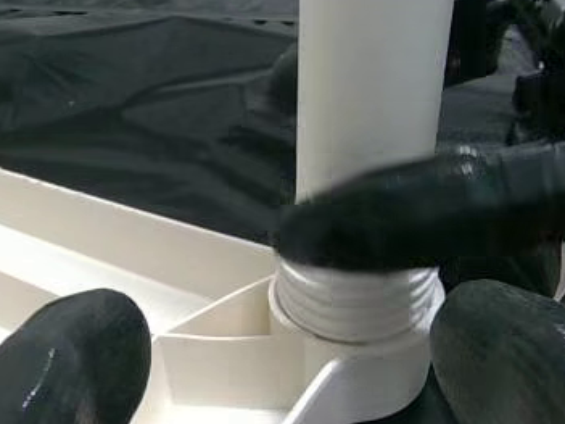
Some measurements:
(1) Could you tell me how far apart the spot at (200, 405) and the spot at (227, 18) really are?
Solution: 29.1 cm
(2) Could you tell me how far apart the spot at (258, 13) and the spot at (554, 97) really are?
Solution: 29.9 cm
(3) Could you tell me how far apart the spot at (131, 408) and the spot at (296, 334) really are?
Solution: 9.6 cm
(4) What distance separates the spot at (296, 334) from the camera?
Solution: 18.4 cm
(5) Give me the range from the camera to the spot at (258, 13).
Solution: 44.0 cm
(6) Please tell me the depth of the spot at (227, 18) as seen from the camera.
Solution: 42.3 cm
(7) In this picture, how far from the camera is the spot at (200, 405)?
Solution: 19.4 cm
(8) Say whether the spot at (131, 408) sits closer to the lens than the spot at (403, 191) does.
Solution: yes
